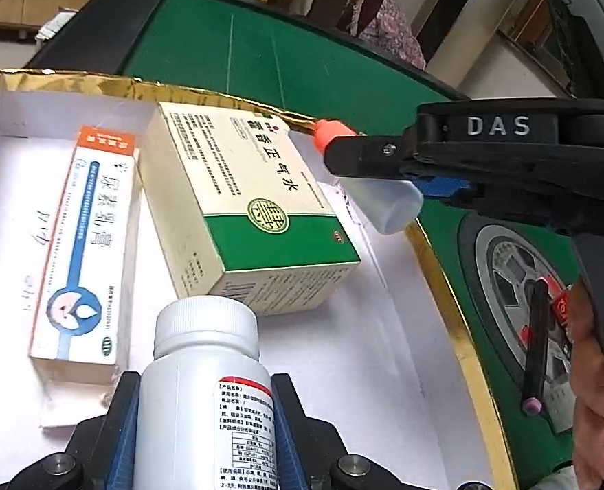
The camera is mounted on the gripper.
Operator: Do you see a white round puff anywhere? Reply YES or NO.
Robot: NO.
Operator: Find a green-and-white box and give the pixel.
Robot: (248, 208)
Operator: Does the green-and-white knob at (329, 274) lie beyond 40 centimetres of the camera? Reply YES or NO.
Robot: I'd need a view that shows the green-and-white knob, and this one doesn't.
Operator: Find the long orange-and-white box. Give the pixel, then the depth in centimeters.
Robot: (88, 249), 15.0 centimetres
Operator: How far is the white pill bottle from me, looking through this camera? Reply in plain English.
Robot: 8.8 centimetres from the camera.
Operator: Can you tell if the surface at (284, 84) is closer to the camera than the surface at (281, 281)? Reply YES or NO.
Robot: NO.
